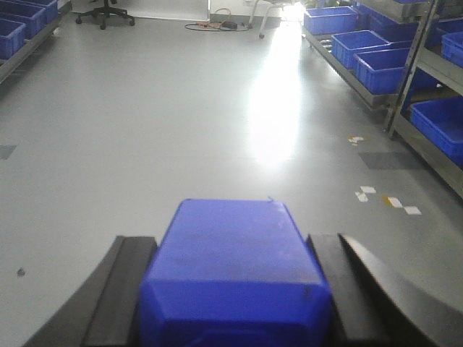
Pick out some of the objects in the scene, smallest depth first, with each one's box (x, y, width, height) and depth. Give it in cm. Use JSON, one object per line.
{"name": "blue plastic bin", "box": [442, 32, 21, 35], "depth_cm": 170.3}
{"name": "metal shelf rack", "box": [386, 0, 77, 197], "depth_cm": 174.9}
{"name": "blue plastic bin", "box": [411, 96, 52, 70], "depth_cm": 203.5}
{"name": "blue plastic bin", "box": [354, 48, 84, 46], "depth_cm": 218.4}
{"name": "blue plastic bin", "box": [331, 30, 59, 39], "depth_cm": 263.2}
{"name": "blue plastic bin", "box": [0, 0, 46, 39], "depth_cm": 274.3}

